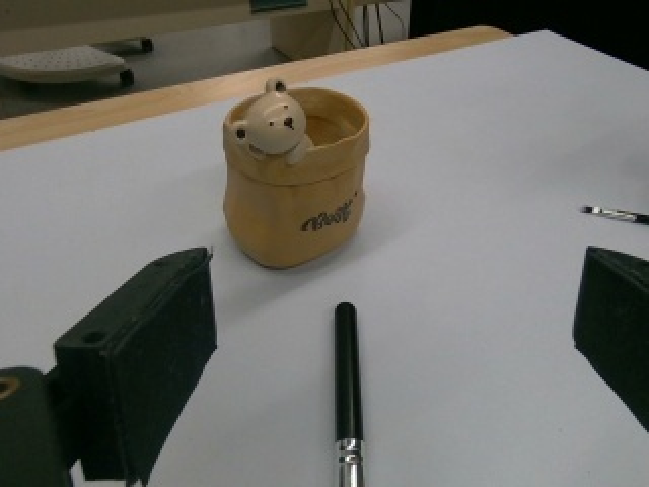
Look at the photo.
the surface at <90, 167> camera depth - 33.0 cm
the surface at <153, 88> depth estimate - 173.7 cm
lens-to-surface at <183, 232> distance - 28.3 cm
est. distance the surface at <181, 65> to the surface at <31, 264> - 185.4 cm
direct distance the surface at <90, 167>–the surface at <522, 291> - 30.9 cm
